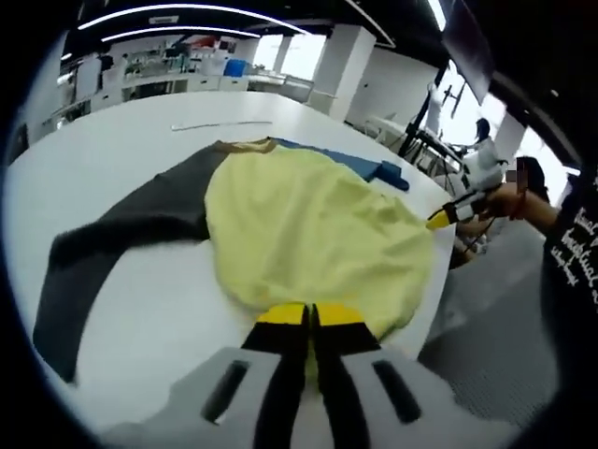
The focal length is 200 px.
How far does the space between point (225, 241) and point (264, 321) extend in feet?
0.38

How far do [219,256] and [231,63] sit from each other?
2.78 metres

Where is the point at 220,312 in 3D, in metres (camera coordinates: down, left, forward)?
(0.076, 0.071, 0.136)

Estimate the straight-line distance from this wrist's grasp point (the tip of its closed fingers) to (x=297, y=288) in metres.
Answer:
0.05

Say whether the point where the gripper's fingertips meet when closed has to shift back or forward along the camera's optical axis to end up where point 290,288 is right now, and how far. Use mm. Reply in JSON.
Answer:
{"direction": "forward", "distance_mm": 49}

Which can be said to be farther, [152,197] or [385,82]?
[385,82]

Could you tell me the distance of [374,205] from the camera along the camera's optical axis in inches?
12.08

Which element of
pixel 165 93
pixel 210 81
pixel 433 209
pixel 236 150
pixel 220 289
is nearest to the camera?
pixel 220 289

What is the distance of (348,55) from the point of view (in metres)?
3.13

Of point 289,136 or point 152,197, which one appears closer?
point 152,197

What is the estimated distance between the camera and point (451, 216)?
293mm

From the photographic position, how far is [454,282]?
0.24 meters

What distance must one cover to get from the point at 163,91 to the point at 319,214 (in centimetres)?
345.9

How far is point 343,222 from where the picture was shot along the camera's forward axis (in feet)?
0.90

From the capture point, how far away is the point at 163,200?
0.19 metres

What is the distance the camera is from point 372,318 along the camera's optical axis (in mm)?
166

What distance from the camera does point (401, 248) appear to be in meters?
0.27

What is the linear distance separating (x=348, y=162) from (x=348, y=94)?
457.2 cm

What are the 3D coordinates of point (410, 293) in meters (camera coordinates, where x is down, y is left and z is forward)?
(0.091, -0.126, 0.207)

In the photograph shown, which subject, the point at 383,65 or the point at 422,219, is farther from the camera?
the point at 383,65

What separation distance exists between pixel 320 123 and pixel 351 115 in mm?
4947

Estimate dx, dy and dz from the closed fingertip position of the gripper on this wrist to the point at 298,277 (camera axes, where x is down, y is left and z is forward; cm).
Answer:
(0.6, 0.7, 6.1)

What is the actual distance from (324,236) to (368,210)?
0.10 m

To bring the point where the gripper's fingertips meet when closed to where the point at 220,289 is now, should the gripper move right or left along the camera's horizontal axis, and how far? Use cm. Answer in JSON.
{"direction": "left", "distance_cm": 7.4}

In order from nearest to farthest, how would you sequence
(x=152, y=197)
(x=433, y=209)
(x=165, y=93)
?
(x=152, y=197) → (x=433, y=209) → (x=165, y=93)

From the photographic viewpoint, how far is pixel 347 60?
126.19 inches

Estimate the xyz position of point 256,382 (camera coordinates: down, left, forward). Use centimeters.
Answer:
(5.3, 1.7, 4.6)
